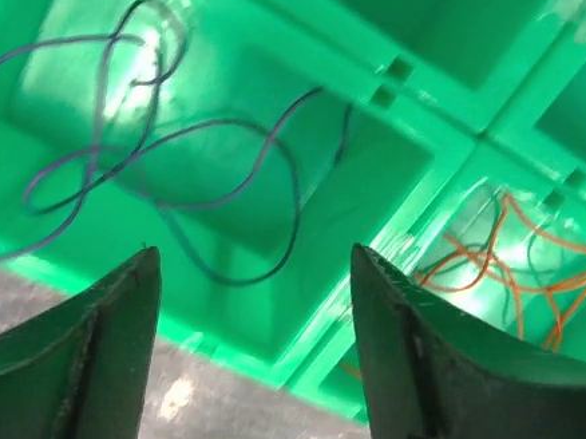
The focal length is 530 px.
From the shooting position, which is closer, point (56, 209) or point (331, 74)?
point (331, 74)

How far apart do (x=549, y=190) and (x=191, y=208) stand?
15.2 cm

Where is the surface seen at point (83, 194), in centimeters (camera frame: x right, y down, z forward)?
(-8.4, -1.0, 20.6)

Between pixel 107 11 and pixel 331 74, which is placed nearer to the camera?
pixel 331 74

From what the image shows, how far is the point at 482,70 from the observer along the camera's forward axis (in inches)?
6.45

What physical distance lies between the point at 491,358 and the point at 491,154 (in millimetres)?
105

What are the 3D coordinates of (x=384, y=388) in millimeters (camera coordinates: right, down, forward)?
(20, 37, 118)

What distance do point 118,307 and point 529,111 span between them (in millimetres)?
132

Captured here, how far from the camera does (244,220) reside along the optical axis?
25.7 cm

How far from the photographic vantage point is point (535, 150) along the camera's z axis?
16.9 cm

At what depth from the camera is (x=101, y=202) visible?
223 mm

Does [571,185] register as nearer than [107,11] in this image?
Yes

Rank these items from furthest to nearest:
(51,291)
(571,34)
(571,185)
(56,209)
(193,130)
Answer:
(51,291), (193,130), (56,209), (571,185), (571,34)

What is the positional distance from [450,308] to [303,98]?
15.0 cm

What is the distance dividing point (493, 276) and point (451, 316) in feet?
0.626

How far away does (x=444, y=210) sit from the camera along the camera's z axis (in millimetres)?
176

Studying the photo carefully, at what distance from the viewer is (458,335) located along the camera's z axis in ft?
0.292

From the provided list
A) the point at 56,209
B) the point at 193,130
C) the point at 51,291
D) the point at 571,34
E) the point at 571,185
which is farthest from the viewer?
the point at 51,291

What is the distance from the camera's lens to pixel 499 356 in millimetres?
78

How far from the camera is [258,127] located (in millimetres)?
237

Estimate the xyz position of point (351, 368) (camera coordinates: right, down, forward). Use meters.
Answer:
(0.024, 0.061, 0.221)

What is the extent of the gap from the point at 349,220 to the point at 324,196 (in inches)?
1.57

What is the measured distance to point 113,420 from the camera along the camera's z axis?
10.6 centimetres
